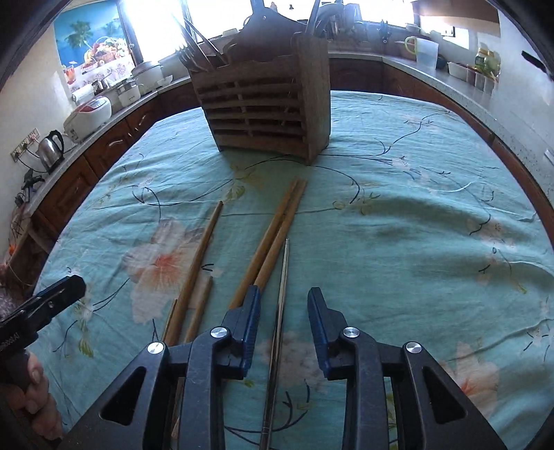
pixel column 304, row 210/pixel column 350, row 256 closer to camera = Pixel column 350, row 256
real distance pixel column 309, row 202 to pixel column 304, row 210 = 10mm
Distance (pixel column 350, row 256, pixel column 138, row 110) = 1458mm
depth reading for pixel column 180, row 299 = 136mm
pixel column 109, row 176 camera distance = 321mm
viewer distance to pixel column 138, row 110 = 927mm
depth order pixel column 221, row 110 vs pixel column 309, row 202 - farther = Pixel column 221, row 110
